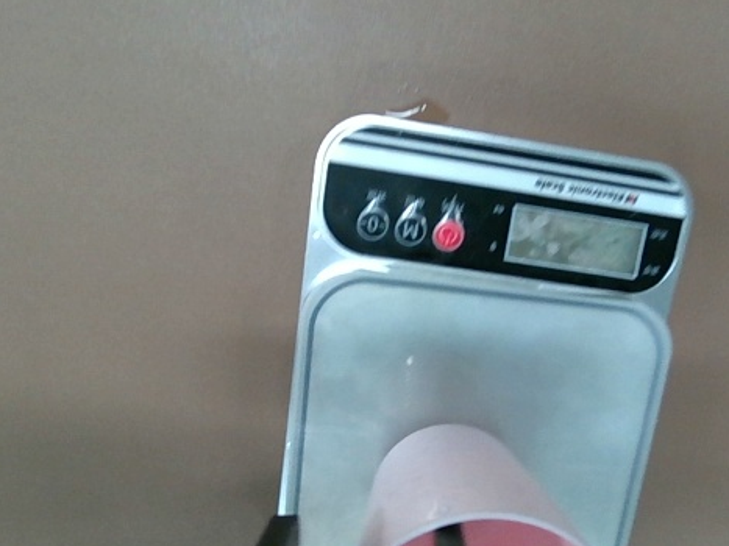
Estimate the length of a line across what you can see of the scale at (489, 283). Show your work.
Real size ~ 14.1 cm
Edge pixels: (296, 357), (657, 409)
Size in pixels = sqrt((657 - 296)**2 + (409 - 357)**2) = 365 px
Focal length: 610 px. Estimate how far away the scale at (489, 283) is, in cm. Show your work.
Depth = focal length * real size / size in pixels = 610 * 14.1 / 365 = 23.6 cm
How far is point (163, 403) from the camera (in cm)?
26.2
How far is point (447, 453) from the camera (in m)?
0.199
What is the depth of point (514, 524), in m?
0.202
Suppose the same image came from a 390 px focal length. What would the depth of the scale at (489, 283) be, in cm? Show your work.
Depth = focal length * real size / size in pixels = 390 * 14.1 / 365 = 15.1 cm
